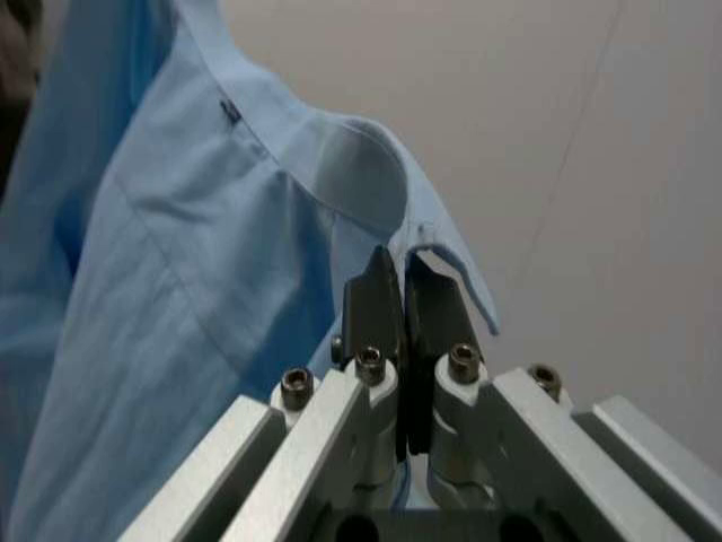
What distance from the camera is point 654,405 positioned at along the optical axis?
1.498 feet

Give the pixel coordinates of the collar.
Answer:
[372, 169]

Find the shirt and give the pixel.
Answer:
(169, 294)

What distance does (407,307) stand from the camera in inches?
4.39

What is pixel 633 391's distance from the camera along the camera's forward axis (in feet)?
1.540
